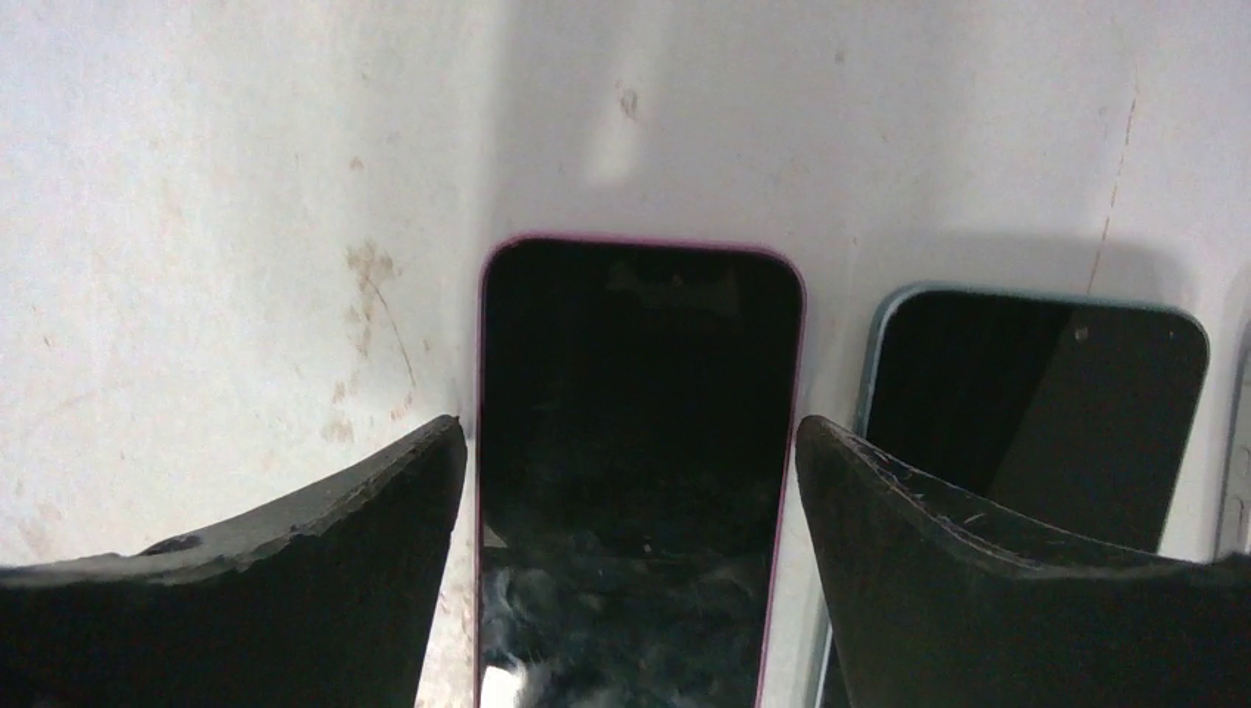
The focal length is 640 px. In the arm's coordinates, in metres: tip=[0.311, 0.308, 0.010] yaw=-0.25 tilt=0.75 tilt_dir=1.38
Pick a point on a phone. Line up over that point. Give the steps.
Phone: at (640, 335)
Where the gripper would land: (627, 431)
Error right in the image ~ 0.004 m
Error up in the image ~ 0.023 m
Image right, in the arm's axes = (cos(yaw), sin(yaw)) = (cos(-0.25), sin(-0.25)) = (0.969, -0.247)
Image up, in the arm's axes = (-sin(yaw), cos(yaw)) = (0.247, 0.969)
Move = error right * image right + error up * image up = 0.004 * (0.969, -0.247) + 0.023 * (0.247, 0.969) = (0.010, 0.021) m
New position = tip + move = (0.311, 0.308) + (0.010, 0.021) = (0.321, 0.329) m
Length of the move = sqrt(0.010**2 + 0.021**2) = 0.023 m
Already lined up (within 0.02 m)? 0.023 >= 0.02, so no
